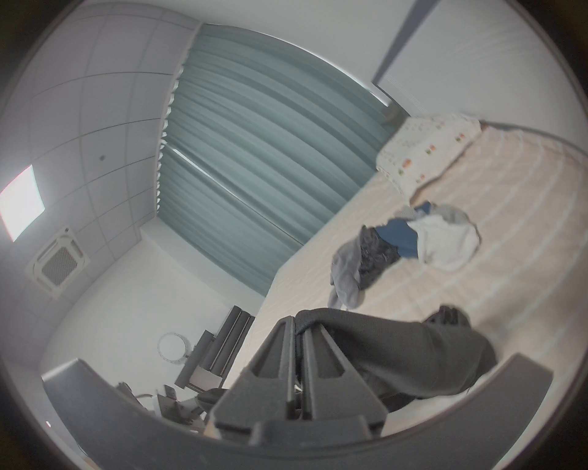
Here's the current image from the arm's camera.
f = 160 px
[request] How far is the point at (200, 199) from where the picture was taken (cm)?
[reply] 208.2 cm.
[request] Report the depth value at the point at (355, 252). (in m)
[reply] 0.523 m.
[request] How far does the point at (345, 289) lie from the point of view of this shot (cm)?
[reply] 48.7 cm.
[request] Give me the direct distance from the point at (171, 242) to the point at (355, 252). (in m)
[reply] 3.273 m.
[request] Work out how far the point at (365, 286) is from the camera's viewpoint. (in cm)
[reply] 48.1 cm.
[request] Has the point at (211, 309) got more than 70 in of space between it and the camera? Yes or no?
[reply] Yes.
